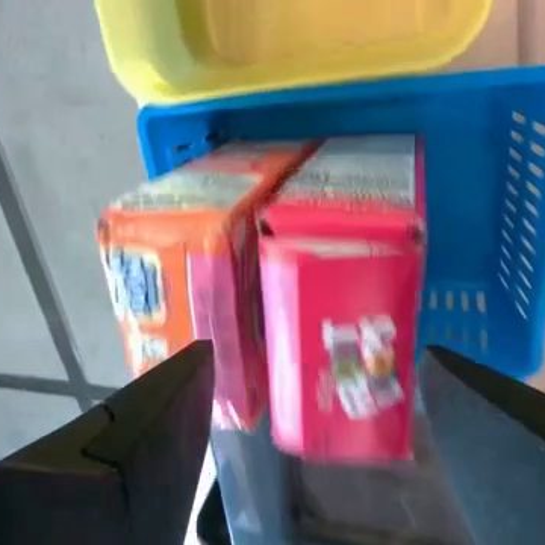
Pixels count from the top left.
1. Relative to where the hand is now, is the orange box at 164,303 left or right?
Left
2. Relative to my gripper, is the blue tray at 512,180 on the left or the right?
Right
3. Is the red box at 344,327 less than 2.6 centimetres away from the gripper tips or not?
Yes
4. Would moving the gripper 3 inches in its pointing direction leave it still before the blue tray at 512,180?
Yes
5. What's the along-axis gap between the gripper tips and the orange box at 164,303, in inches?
Around 1.1 inches
